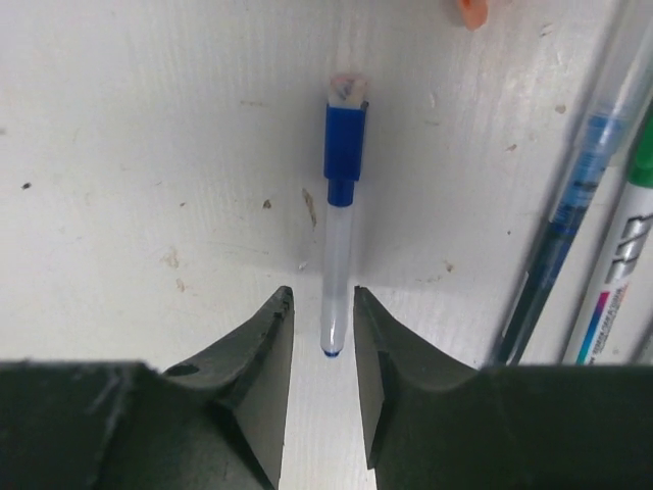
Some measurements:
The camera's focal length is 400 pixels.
Scanning this photo from bottom to top, which do you reach first, the orange cap at (480, 17) or the blue cap at (345, 123)?
the blue cap
Is the orange cap at (480, 17) in the direction the gripper goes when it moves right in the camera image?
yes
In an unaltered print of this photo, which half, left or right, should you tell a friend to check for the orange cap at (480, 17)?
right
If a loop walks image rows from top to bottom, which of the orange cap at (480, 17) or the blue cap at (345, 123) does it hit first?
the orange cap
